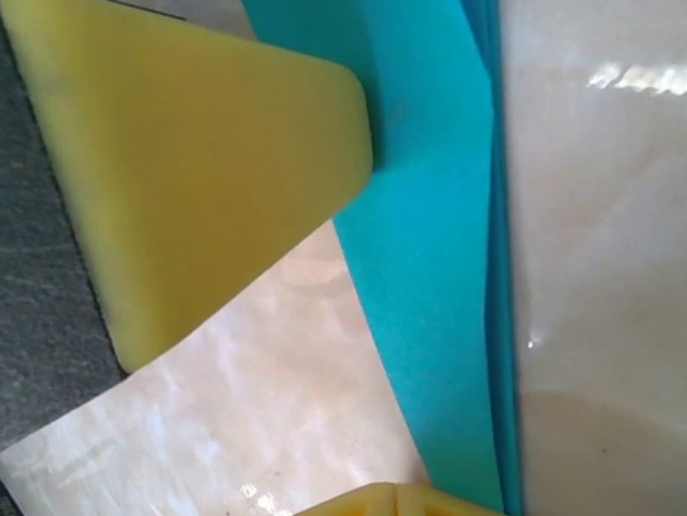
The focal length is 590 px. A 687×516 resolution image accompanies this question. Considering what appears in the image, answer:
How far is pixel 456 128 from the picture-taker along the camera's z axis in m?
0.07

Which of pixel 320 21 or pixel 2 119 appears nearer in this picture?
pixel 2 119

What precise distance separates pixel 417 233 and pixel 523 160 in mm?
17

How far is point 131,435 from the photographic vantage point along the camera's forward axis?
0.18 m

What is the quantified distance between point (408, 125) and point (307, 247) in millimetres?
31

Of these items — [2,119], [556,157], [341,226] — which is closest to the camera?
[2,119]

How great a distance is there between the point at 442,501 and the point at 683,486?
0.107 feet

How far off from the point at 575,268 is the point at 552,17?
0.03 m

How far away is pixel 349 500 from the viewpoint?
8.1 cm

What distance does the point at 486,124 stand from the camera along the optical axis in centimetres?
6.4

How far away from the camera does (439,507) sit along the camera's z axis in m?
0.08

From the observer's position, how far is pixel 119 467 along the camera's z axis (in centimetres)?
20.3

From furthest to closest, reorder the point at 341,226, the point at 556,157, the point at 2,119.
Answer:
the point at 341,226 → the point at 556,157 → the point at 2,119

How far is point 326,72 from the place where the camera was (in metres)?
0.07

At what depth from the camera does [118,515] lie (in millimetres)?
220

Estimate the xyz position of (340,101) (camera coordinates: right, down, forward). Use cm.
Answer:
(0.0, -1.8, 6.8)

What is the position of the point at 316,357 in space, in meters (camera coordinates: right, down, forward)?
(-0.004, 0.017, 0.101)

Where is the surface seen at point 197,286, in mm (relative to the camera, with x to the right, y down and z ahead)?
(-12, 2, 51)

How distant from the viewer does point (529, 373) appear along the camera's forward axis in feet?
0.23

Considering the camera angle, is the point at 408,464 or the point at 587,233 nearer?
the point at 587,233

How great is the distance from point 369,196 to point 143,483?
0.491 feet

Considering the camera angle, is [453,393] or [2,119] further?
[453,393]

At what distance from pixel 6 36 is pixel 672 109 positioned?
2.04 inches
